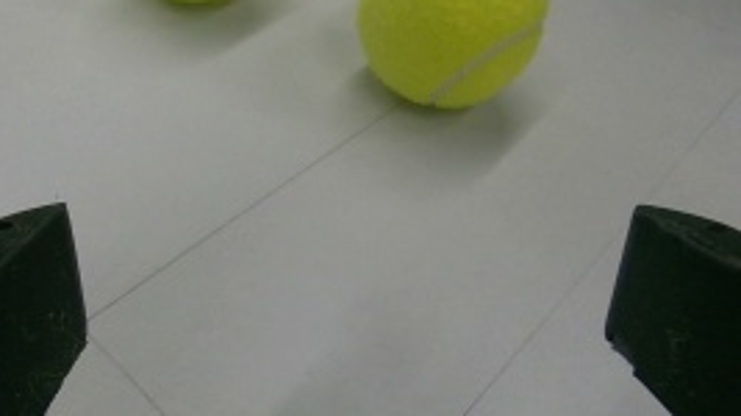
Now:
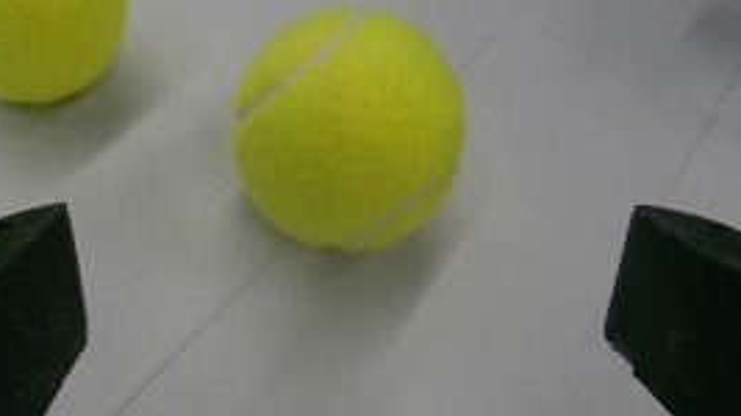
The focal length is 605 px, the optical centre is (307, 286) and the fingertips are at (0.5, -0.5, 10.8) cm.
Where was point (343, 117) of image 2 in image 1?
out of view
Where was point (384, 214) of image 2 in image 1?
[482, 53]
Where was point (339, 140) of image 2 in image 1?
out of view
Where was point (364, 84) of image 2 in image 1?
out of view
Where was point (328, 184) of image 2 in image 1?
[440, 20]
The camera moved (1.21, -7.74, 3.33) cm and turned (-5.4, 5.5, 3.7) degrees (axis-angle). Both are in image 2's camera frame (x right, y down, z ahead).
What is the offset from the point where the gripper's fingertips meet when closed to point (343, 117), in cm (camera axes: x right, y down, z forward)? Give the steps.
Same point in image 1: out of view, so can't triangulate
Depth by eye ≈ 14.2 cm
Right of the camera = (x - centre x) * depth / focal length = (343 - 307) * 14.2 / 605 = 0.8 cm
Down from the camera = (y - centre y) * depth / focal length = (117 - 286) * 14.2 / 605 = -4.0 cm
From the fingertips = (right, down, depth) - fingertips = (0.8, -4.0, 14.2) - (0.5, -0.5, 10.8) = (0.3, -3.5, 3.4) cm
If I closed now, would that point be between the fingertips? no
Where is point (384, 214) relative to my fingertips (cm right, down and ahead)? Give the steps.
Same point in image 1: (482, 53)
Lens distortion: small
Without the rotation = (482, 53) rotated by (5.4, -5.5, -3.7) degrees = (409, -18)
Parallax in y = -18 - 214 = -232 px
Pixels from centre = -18 - 286 = -304 px
Depth = (focal length * move down - pixels from centre * move ahead) / parallax = (605 * (-7.74) - (-304) * 3.33) / (-232) = (-4682.7 - (-1012.32)) / (-232) = -3670.38 / (-232) = 15.8 cm
Right of the camera = (x - centre x) * depth / focal length = (384 - 307) * 15.8 / 605 = 2.0 cm
Down from the camera = (y - centre y) * depth / focal length = (214 - 286) * 15.8 / 605 = -1.9 cm
From the fingertips = (right, down, depth) - fingertips = (2.0, -1.9, 15.8) - (0.5, -0.5, 10.8) = (1.5, -1.4, 5.0) cm
If I closed now, would that point be between the fingertips? no
